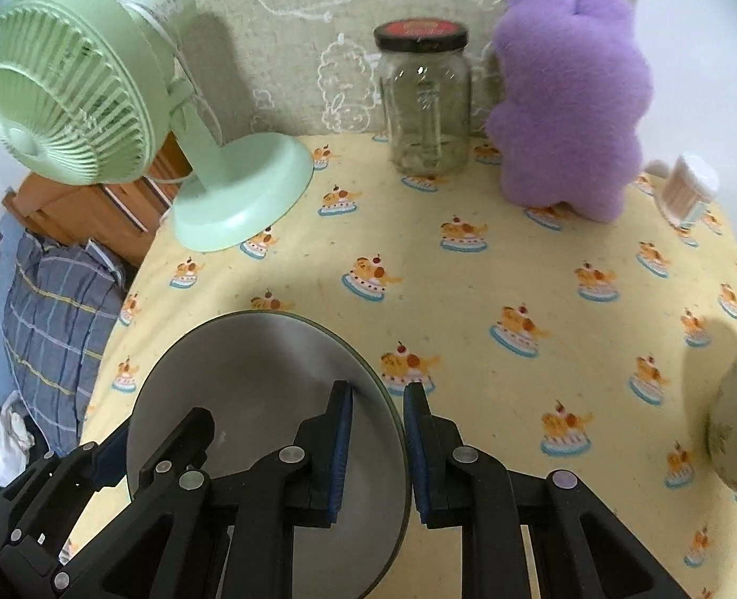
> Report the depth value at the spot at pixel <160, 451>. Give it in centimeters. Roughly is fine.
9 cm.
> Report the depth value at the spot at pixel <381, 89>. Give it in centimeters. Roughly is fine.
22 cm.
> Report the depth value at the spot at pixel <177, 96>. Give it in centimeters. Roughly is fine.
20 cm.
